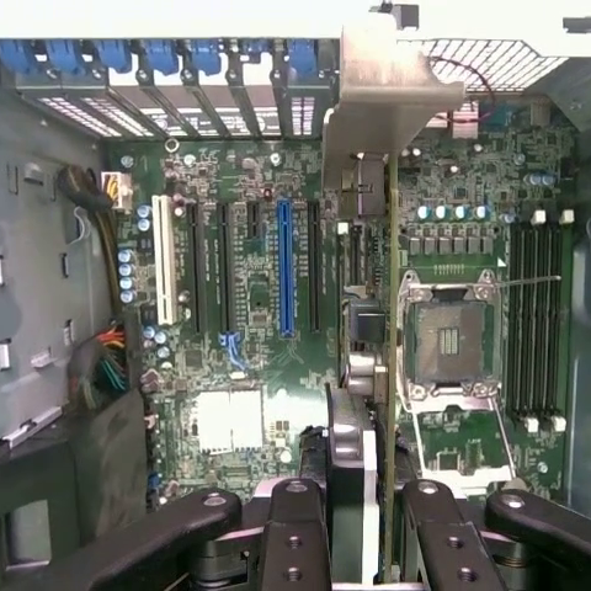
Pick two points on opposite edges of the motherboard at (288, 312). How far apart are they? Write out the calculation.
True size: about 30.4 cm
Edges: (139, 315), (566, 309)
Apparent size = sqrt((566 - 139)^2 + (315 - 309)^2) = 427 px
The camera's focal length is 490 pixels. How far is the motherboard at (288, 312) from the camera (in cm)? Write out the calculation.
Depth = focal length * true size / apparent size = 490 * 30.4 / 427 = 34.9 cm
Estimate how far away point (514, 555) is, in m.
0.094
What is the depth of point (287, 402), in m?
0.347
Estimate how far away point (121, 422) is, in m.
0.286
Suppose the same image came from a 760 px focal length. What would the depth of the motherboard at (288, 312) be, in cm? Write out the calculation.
Depth = focal length * true size / apparent size = 760 * 30.4 / 427 = 54.1 cm
